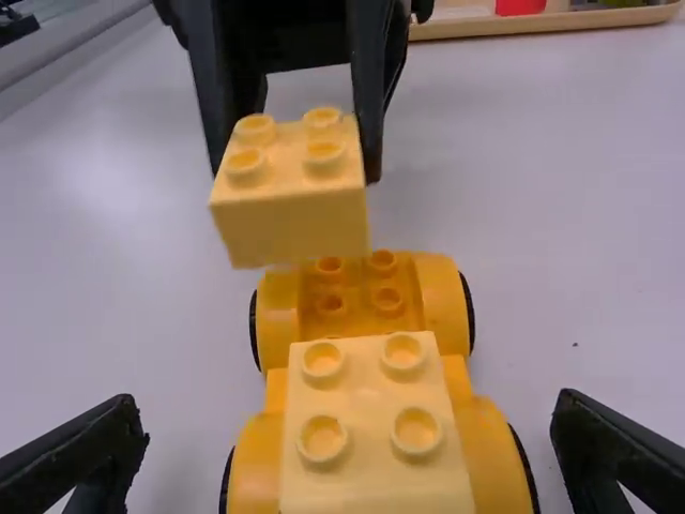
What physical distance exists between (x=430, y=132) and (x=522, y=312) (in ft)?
0.45

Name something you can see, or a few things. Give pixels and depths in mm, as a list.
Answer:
- four-stud block (291,203): 86 mm

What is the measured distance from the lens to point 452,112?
0.26 meters

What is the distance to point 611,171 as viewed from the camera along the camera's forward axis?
19.8 cm

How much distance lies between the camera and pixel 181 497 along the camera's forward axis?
0.11m

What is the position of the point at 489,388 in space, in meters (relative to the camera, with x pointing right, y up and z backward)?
(0.043, -0.037, -0.124)

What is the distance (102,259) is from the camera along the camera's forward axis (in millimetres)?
185

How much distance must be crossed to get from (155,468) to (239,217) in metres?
0.08

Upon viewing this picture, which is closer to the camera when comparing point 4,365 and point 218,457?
point 218,457

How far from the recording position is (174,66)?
0.38 m

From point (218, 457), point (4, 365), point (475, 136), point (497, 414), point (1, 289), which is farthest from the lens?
point (475, 136)

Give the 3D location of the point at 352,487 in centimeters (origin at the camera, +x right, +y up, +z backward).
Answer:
(0.1, -3.8, -7.0)

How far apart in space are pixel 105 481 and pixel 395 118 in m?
0.24

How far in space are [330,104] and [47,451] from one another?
260 mm

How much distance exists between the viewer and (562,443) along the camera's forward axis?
0.09m

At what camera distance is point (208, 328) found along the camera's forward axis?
0.495 feet

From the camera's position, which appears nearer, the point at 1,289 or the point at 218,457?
the point at 218,457

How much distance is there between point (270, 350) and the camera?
110mm
